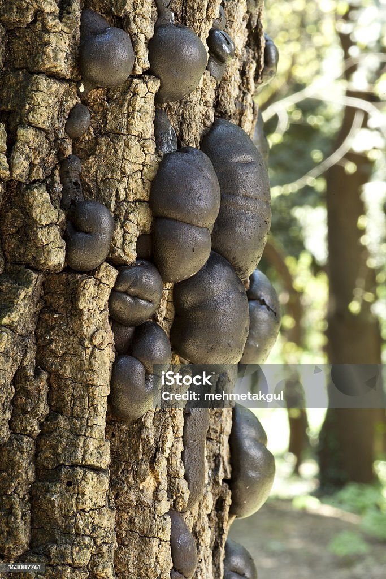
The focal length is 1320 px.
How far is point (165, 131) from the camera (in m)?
0.864
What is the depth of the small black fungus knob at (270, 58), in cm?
99.3
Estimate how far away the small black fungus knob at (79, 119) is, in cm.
83.1
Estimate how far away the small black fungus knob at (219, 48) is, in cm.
89.8
